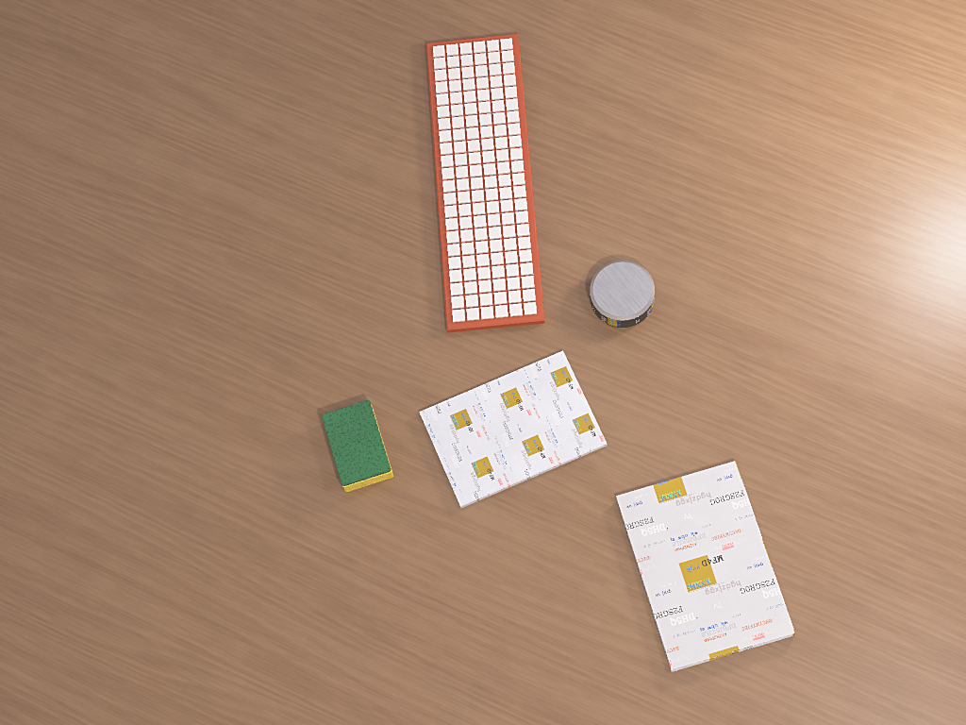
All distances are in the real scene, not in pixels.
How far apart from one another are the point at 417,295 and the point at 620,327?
276mm

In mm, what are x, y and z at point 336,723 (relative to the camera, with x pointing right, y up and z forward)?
(-182, -447, 2376)

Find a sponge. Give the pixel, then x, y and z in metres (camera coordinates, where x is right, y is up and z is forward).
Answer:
[357, 446], at (-0.162, -0.107, 2.467)

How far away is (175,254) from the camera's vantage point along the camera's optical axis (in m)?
2.62

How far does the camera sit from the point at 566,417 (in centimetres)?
248.3

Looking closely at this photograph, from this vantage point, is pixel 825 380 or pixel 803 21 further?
pixel 803 21

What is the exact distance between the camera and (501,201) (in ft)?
8.49

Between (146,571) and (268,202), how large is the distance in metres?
0.54

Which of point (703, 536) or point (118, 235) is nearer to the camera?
point (703, 536)

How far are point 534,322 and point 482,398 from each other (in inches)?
4.94

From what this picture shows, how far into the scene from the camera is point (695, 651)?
2358 mm

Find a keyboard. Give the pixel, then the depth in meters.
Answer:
(484, 184), 2.603 meters

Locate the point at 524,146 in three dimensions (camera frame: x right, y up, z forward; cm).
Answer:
(5.7, 29.4, 261.8)

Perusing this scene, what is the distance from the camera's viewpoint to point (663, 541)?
241.0 cm

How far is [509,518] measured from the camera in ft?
8.04

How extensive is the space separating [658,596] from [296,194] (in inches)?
29.41

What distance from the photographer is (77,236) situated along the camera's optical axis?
2.64 meters

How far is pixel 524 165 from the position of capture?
2.61 metres
